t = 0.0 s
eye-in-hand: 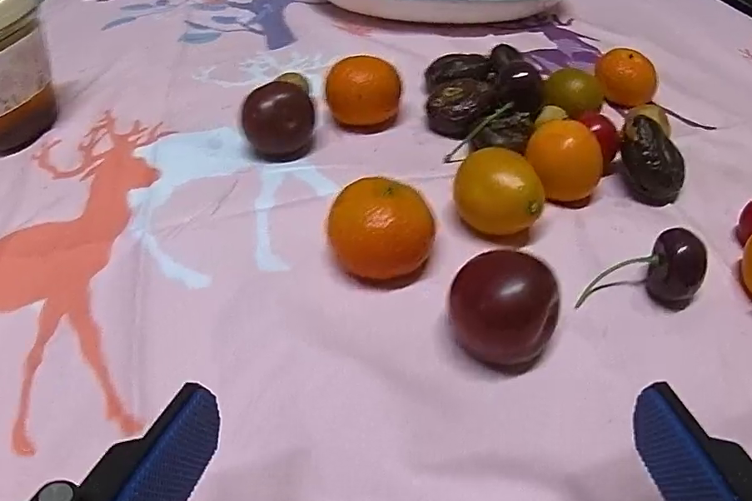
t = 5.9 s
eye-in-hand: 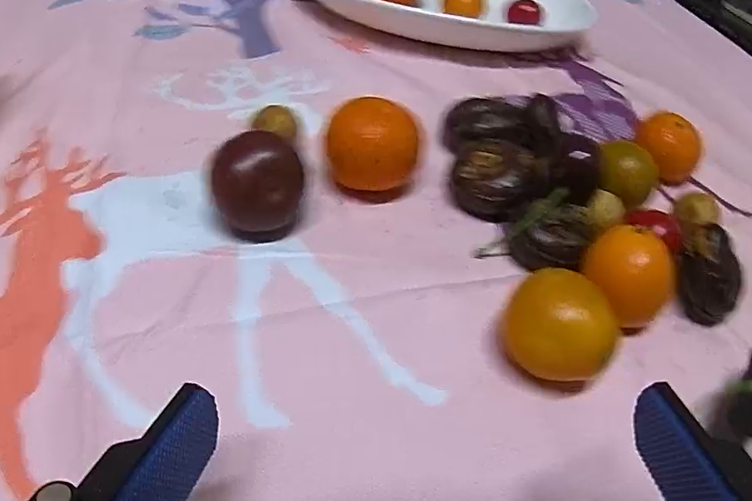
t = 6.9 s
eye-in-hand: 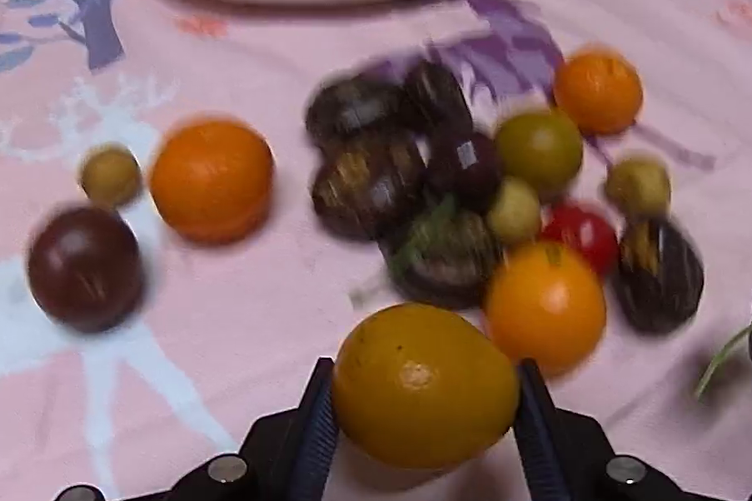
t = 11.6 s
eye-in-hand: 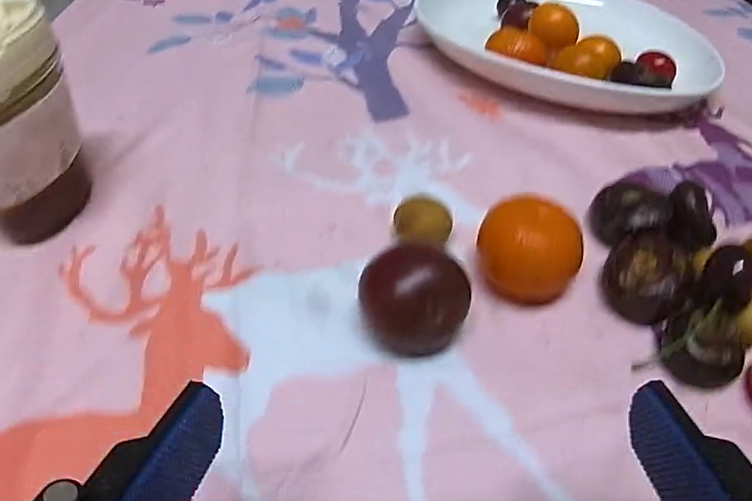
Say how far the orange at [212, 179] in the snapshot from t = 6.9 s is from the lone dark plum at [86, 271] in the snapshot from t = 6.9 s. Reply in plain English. From the orange at [212, 179] in the snapshot from t = 6.9 s to the lone dark plum at [86, 271] in the snapshot from t = 6.9 s it is 50 mm.
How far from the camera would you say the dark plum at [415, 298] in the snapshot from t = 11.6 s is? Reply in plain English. The dark plum at [415, 298] in the snapshot from t = 11.6 s lies at roughly 177 mm from the camera.
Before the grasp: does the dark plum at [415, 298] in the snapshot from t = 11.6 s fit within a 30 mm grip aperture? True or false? false
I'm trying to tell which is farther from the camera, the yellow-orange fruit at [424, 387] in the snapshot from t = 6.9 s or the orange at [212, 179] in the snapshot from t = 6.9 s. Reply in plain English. As for the yellow-orange fruit at [424, 387] in the snapshot from t = 6.9 s and the orange at [212, 179] in the snapshot from t = 6.9 s, the farther away is the orange.
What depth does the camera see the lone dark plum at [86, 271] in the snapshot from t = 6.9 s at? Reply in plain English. The depth of the lone dark plum at [86, 271] in the snapshot from t = 6.9 s is 130 mm.
